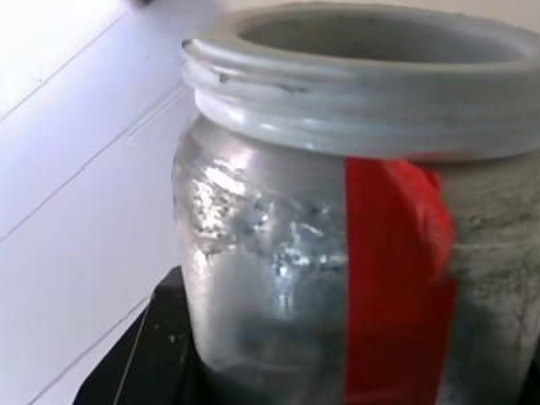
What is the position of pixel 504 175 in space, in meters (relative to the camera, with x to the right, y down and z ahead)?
(0.025, -0.003, 0.055)

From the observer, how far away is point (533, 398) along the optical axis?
0.061 m

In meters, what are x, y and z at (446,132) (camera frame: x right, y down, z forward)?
(0.018, -0.007, 0.053)

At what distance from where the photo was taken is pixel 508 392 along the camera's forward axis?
0.060 meters

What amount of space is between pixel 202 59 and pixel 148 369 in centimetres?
3.6

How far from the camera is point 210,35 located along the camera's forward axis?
62 mm

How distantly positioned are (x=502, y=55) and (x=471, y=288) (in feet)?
0.101

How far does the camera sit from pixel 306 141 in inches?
2.13

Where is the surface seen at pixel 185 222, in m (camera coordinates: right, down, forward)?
(-0.010, 0.002, 0.064)

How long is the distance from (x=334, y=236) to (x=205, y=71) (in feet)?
0.075

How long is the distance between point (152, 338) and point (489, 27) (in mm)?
58

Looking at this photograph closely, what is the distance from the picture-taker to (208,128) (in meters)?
0.062

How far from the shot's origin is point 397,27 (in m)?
0.070

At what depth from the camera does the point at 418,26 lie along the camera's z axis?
0.069 m

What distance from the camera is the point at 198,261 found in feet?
0.202

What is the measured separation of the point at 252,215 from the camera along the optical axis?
2.22 inches
